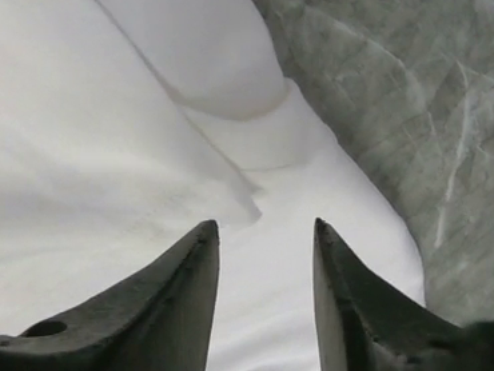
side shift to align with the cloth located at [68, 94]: 6 centimeters left
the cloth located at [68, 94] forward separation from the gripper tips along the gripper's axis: 3 centimeters
